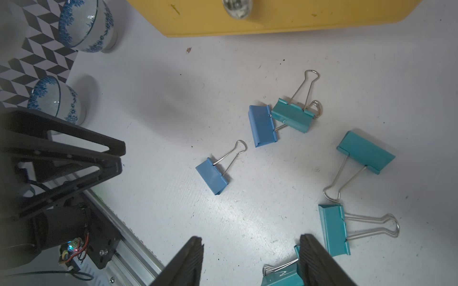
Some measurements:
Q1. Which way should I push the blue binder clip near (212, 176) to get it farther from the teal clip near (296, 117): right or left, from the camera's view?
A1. Left.

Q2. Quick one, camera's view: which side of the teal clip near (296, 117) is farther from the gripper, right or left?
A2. Right.

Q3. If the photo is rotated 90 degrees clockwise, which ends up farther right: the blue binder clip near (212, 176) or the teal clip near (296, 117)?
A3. The teal clip.

